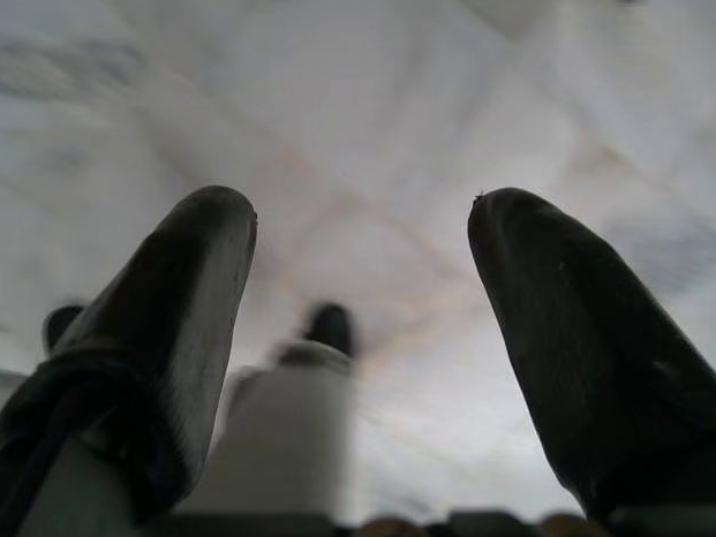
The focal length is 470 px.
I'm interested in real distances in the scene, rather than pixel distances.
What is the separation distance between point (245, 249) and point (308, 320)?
1.706 ft

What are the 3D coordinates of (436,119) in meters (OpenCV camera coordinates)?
(0.100, -0.191, 0.592)

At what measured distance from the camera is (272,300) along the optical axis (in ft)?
2.000

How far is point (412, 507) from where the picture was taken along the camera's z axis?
631mm

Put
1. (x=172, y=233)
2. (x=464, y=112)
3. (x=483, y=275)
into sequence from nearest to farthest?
(x=172, y=233) < (x=483, y=275) < (x=464, y=112)

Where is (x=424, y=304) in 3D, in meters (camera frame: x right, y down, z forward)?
(0.087, 0.048, 0.609)

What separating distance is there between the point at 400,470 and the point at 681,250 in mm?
474

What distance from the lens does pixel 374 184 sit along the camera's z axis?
598mm

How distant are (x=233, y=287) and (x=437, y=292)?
0.537 meters

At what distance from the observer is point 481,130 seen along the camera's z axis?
593 mm

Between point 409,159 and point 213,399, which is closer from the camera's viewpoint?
point 213,399

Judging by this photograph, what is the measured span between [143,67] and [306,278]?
35.1 cm

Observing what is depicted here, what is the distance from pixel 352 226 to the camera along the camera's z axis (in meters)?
0.601

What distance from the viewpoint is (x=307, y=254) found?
604mm

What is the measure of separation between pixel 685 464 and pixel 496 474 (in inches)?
24.98

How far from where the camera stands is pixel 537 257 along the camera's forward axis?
0.239 ft

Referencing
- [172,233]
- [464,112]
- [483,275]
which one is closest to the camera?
[172,233]

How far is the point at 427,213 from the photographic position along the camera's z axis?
0.600m

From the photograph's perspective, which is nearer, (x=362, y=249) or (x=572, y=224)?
(x=572, y=224)

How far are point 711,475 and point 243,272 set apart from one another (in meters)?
0.084

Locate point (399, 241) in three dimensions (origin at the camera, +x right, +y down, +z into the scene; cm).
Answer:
(5.3, -3.5, 60.3)

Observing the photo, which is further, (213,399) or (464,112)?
(464,112)

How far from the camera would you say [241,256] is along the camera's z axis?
0.094 m
